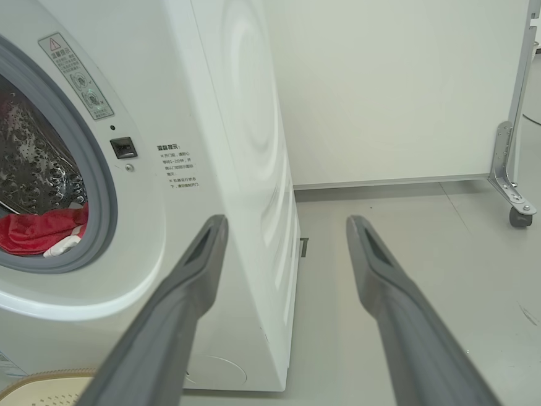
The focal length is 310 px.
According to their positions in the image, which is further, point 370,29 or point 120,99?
point 370,29

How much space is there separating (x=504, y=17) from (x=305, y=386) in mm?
893

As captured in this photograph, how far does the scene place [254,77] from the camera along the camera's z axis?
479 millimetres

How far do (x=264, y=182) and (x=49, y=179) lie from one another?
19.76 inches

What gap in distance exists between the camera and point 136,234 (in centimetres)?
36.3

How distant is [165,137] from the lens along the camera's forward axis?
276 mm

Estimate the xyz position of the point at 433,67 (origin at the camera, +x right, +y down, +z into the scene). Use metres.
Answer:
(0.400, -0.334, 0.757)

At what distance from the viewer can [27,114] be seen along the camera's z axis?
2.015ft

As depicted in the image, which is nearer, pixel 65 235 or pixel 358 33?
pixel 65 235

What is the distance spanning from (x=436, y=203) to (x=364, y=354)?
1.865 ft

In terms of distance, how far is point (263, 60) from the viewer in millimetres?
564

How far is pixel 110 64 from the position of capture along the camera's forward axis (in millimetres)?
254

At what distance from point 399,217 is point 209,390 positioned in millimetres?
679

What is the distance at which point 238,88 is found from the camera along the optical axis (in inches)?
15.31

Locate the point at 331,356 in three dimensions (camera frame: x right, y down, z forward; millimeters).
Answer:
(115, 292, 565)

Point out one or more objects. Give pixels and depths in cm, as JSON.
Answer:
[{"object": "white panel", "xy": [393, 80], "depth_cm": 78.5}]

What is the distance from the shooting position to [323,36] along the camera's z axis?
757 mm
